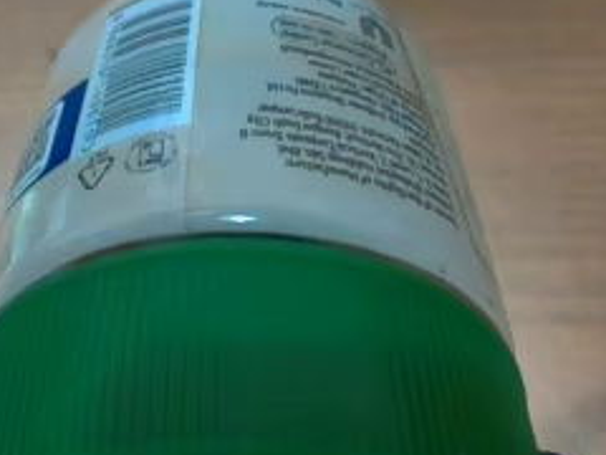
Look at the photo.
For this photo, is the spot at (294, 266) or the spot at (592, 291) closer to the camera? I'd say the spot at (294, 266).
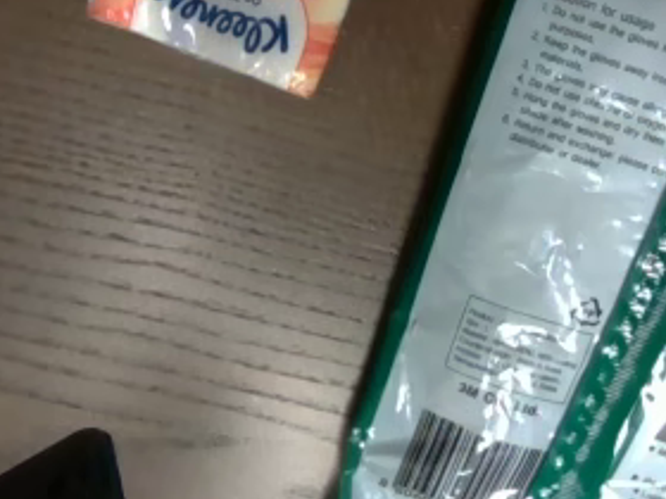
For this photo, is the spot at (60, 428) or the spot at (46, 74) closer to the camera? I'd say the spot at (46, 74).
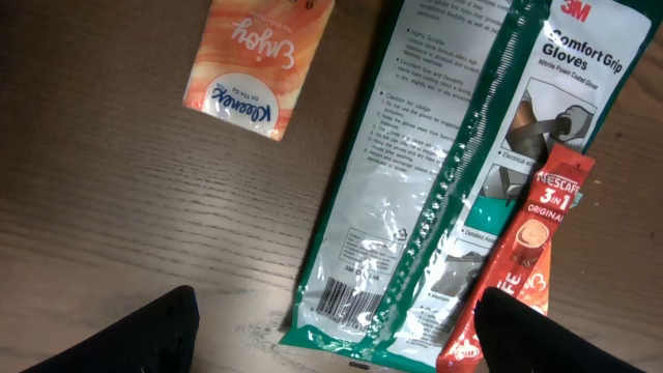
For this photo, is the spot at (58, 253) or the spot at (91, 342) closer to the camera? I'd say the spot at (91, 342).
